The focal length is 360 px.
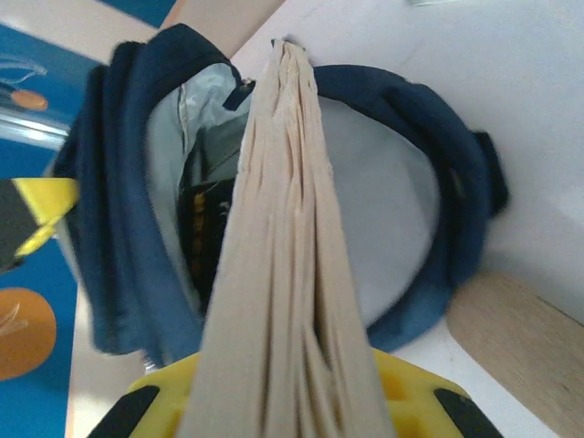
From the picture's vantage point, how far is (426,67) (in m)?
0.341

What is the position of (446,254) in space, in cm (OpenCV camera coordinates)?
(12.6, 2.8, 28.7)

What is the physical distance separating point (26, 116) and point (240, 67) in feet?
1.617

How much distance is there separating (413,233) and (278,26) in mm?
399

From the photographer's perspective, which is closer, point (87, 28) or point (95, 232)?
point (95, 232)

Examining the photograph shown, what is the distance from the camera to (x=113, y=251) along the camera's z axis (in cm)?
21.6

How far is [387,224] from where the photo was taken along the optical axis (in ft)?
1.130

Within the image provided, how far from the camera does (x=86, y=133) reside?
0.214 meters

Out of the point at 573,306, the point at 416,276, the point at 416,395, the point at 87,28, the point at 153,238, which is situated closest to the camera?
the point at 416,395

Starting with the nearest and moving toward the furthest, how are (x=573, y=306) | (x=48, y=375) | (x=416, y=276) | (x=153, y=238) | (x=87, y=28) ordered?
(x=153, y=238), (x=573, y=306), (x=416, y=276), (x=87, y=28), (x=48, y=375)

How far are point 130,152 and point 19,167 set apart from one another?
2.397 ft

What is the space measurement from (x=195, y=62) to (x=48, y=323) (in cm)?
70.3

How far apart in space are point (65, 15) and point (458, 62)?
1.867 feet

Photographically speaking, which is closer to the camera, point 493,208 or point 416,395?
point 416,395

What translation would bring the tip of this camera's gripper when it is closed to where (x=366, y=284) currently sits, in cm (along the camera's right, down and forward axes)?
(7.2, 3.0, 25.4)

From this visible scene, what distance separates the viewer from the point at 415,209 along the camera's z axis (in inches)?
12.79

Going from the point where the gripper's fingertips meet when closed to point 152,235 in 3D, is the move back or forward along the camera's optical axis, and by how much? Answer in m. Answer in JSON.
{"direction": "forward", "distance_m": 0.101}

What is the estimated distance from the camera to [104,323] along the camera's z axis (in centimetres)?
22.5

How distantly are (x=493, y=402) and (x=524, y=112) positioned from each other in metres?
0.218

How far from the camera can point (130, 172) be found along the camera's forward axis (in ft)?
0.644

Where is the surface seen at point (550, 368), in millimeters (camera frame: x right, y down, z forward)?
(174, 100, 237)

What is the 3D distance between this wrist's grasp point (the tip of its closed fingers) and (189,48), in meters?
0.207

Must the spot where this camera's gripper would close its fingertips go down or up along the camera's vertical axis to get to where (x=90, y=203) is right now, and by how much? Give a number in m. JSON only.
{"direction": "up", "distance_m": 0.043}

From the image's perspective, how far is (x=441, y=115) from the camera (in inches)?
11.20

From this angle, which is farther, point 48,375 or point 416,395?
point 48,375

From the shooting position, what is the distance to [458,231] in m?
0.281

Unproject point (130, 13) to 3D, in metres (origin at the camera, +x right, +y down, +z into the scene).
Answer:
(-0.248, -0.319, 0.550)
